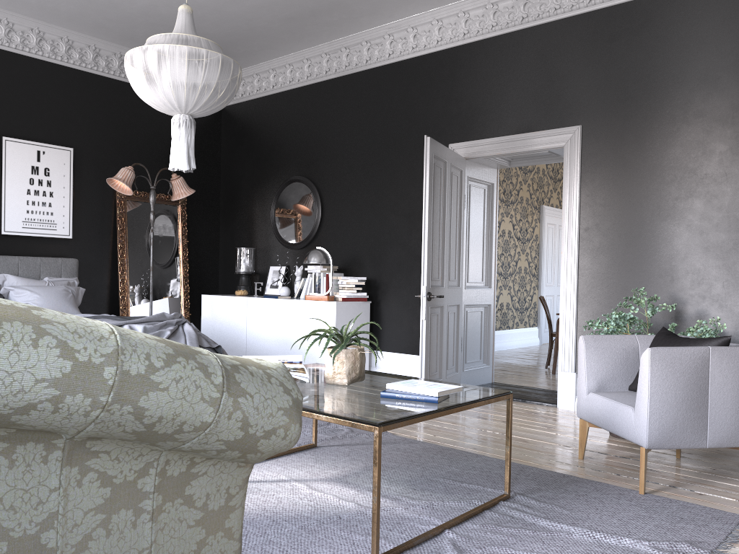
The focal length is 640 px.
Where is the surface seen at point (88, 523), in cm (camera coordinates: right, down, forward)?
(-55, 46, 125)

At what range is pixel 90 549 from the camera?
1.26 meters

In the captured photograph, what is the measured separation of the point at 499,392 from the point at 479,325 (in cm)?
364

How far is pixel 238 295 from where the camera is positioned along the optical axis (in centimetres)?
814

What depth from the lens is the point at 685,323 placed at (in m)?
5.11

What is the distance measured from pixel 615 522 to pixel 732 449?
197 centimetres

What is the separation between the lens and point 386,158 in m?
7.12

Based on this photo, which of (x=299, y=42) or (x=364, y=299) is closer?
(x=364, y=299)

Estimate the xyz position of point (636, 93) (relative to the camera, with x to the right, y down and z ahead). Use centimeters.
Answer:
(224, -164, 536)

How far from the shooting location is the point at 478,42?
635cm

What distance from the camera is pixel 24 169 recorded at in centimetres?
705

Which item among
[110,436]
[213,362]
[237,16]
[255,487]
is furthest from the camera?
[237,16]

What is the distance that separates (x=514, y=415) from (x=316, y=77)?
15.5 ft

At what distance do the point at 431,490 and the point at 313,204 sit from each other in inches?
197

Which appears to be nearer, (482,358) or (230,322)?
(482,358)

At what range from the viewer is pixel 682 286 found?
5.13 meters

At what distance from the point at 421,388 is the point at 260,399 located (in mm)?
1791

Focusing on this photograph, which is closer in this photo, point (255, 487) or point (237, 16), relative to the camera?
point (255, 487)

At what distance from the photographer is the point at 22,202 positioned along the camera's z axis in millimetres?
7041

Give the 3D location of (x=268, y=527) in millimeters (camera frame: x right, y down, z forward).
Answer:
(-455, 1068, 2870)

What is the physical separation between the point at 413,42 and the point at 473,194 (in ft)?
5.71

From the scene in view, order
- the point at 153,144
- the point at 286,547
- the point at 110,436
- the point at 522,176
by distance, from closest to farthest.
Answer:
1. the point at 110,436
2. the point at 286,547
3. the point at 153,144
4. the point at 522,176

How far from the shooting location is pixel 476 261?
268 inches
